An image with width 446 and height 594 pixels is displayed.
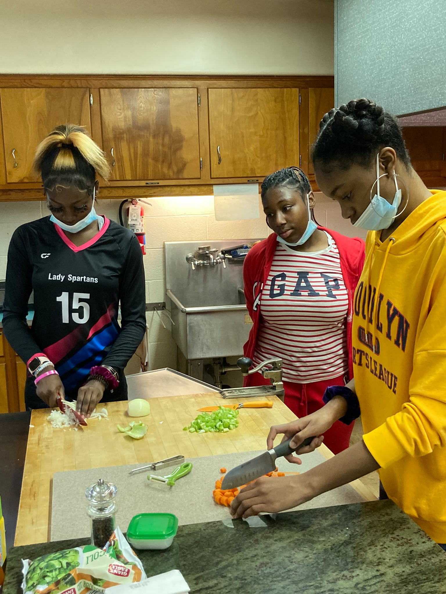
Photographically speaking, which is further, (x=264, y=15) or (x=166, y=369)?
(x=264, y=15)

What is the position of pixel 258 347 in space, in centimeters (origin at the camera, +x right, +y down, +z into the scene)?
(13, 19, 210)

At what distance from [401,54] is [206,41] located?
1.59m

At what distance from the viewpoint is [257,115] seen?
11.4ft

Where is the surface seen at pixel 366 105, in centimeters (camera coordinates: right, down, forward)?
(26, -34, 100)

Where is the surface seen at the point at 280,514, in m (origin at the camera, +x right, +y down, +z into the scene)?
(0.10, 0.40, 1.02)

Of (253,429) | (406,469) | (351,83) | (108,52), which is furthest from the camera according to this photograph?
(108,52)

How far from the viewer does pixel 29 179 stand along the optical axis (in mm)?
3275

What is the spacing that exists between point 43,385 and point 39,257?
396 millimetres

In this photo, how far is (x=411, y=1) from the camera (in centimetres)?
212

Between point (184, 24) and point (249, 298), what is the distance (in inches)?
83.1

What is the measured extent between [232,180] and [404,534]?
9.33 feet

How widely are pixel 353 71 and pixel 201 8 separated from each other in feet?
4.31

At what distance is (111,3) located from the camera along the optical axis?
3307 mm

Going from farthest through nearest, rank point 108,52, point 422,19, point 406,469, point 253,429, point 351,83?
point 108,52 → point 351,83 → point 422,19 → point 253,429 → point 406,469

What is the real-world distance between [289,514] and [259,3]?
3.34 m

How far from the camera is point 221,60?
3.46 m

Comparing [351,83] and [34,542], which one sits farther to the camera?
[351,83]

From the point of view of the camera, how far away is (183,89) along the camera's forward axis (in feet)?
11.1

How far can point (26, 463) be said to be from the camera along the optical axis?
1.38 m

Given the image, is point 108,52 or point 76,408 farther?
point 108,52

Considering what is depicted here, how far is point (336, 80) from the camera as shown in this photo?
110 inches

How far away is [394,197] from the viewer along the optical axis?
1001 millimetres
